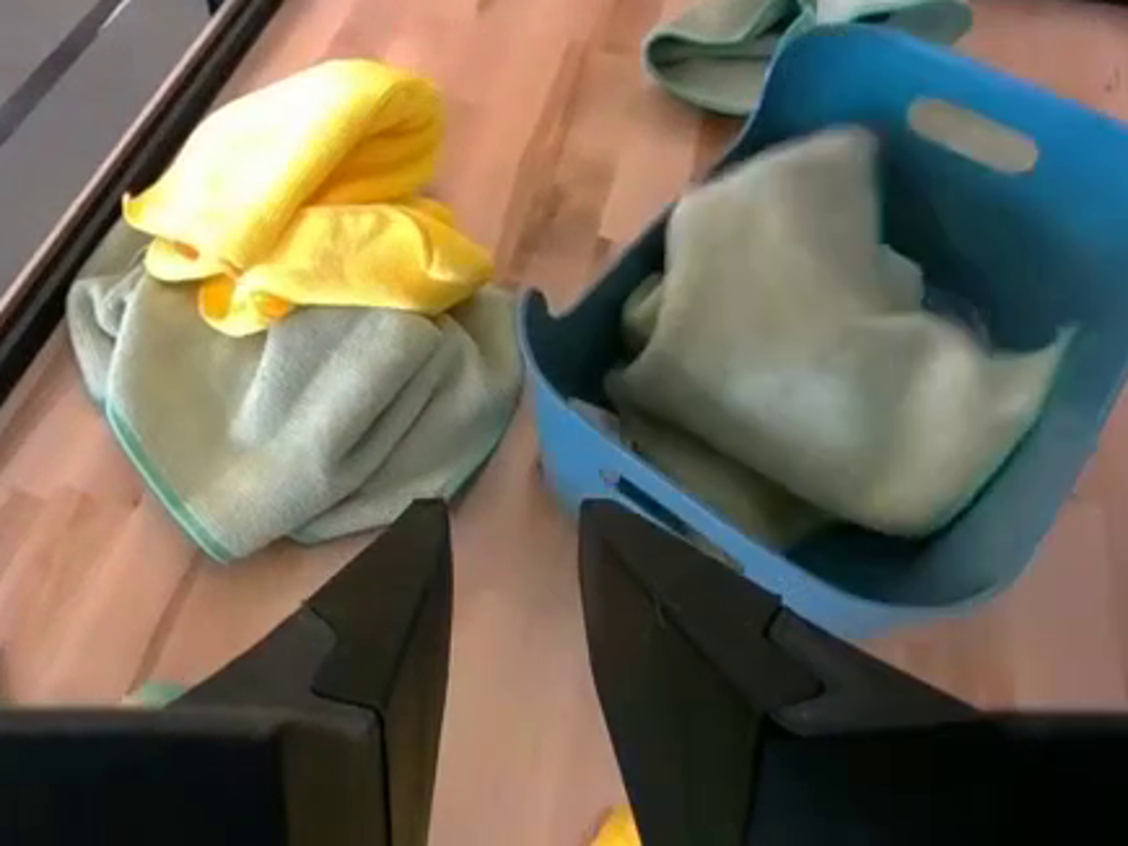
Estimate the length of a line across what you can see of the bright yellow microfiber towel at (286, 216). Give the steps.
Actual size ≈ 15.2 cm
Edges: (147, 259), (432, 172)
Size in pixels = √((432 - 147)² + (259 - 172)²) = 298 px
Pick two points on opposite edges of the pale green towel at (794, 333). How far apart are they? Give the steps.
Actual size ≈ 16.8 cm
Edges: (674, 210), (964, 507)
Size in pixels = √((964 - 674)² + (507 - 210)²) = 415 px
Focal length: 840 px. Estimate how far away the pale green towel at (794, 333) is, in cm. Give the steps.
Distance = focal length × actual size / size in pixels = 840 × 16.8 / 415 = 34.0 cm
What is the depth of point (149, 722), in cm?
3.5
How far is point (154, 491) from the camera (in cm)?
38.6
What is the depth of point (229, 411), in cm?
40.7
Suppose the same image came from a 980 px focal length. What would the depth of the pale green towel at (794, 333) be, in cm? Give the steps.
Distance = focal length × actual size / size in pixels = 980 × 16.8 / 415 = 39.7 cm
